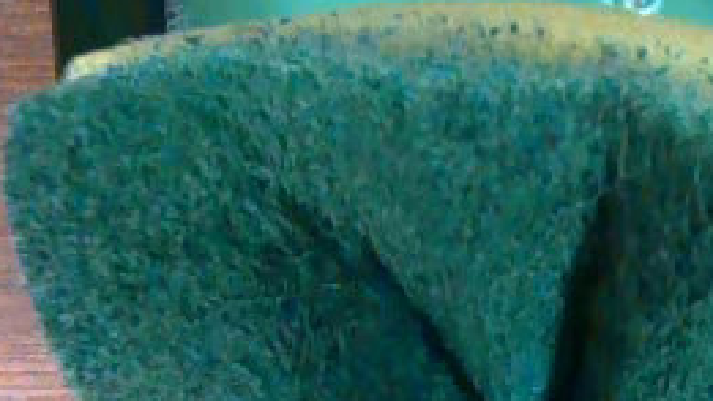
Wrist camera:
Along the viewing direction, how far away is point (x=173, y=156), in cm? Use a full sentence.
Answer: The depth of point (x=173, y=156) is 7.0 cm.
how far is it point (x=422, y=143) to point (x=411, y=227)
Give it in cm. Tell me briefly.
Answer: Straight-line distance, point (x=422, y=143) to point (x=411, y=227): 0.6 cm.
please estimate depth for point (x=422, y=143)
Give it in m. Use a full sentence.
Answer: From where the picture was taken, point (x=422, y=143) is about 0.066 m away.
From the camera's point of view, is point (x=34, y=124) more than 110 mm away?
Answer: No.
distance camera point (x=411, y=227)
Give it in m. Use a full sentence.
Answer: Looking through the camera, point (x=411, y=227) is about 0.067 m away.
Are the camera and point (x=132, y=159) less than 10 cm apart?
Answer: Yes.
